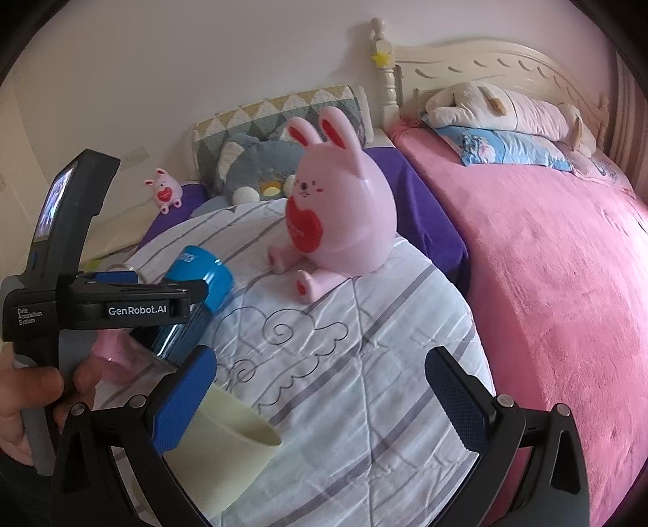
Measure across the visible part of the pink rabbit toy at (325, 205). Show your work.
Actual span ≈ 9.6 cm
Edges: (288, 200), (396, 215)
Span in pixels = sqrt((396 - 288)^2 + (215 - 200)^2) = 109 px
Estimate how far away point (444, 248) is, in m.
0.45
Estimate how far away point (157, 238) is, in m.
0.36
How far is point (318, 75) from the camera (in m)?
0.77
